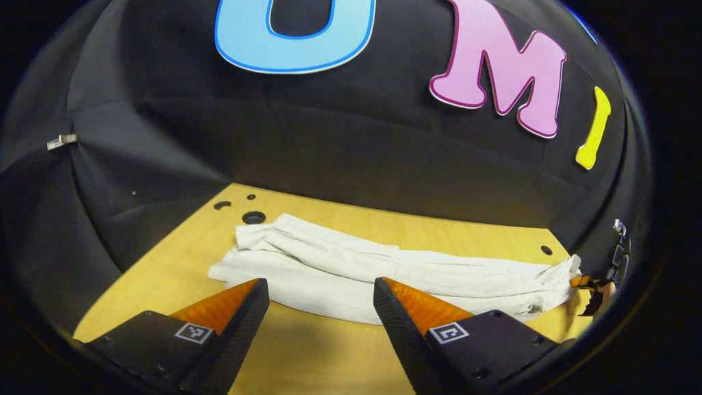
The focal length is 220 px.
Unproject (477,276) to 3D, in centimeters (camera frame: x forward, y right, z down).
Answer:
(34.7, 24.9, 17.5)

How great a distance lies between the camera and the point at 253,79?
1.014 ft

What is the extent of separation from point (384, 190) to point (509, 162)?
0.309 meters

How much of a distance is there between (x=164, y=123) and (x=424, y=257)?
2.213ft

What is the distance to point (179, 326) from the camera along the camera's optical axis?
5.8 centimetres

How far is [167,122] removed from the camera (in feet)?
1.176

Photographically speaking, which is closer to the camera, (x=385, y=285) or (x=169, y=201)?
(x=385, y=285)

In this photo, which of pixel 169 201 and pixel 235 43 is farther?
pixel 169 201

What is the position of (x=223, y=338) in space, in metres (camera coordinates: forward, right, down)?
(0.065, -0.052, 0.073)

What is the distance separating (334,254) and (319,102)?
0.302 m

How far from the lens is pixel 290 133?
399 mm

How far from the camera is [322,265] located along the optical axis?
0.338 metres

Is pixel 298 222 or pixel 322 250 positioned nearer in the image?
pixel 322 250

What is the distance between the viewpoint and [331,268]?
335 millimetres

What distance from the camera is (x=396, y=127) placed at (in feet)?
1.227

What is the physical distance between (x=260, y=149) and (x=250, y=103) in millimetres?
122

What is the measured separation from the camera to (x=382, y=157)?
42.4 cm

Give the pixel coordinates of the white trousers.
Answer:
(377,273)

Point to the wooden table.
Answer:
(309, 372)
